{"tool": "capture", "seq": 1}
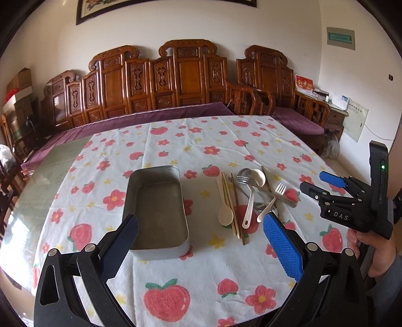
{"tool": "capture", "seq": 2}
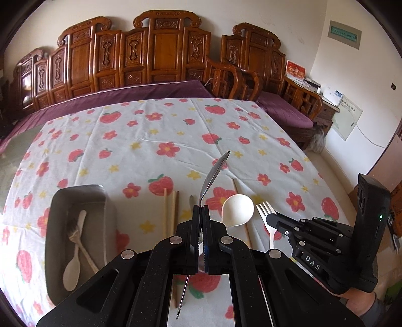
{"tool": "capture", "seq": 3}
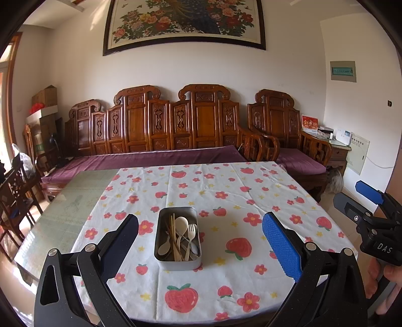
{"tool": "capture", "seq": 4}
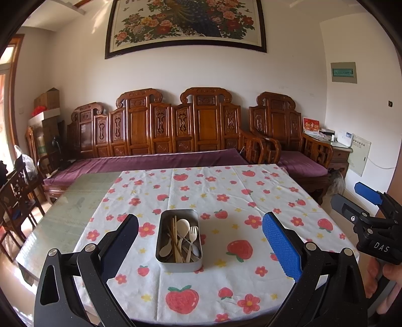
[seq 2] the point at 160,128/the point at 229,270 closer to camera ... the point at 229,270
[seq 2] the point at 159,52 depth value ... 878 mm
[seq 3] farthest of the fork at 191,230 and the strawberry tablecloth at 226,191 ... the strawberry tablecloth
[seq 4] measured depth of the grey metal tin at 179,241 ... 423 mm
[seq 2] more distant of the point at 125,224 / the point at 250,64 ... the point at 250,64
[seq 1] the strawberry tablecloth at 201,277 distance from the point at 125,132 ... 674 mm
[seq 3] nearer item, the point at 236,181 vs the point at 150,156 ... the point at 236,181
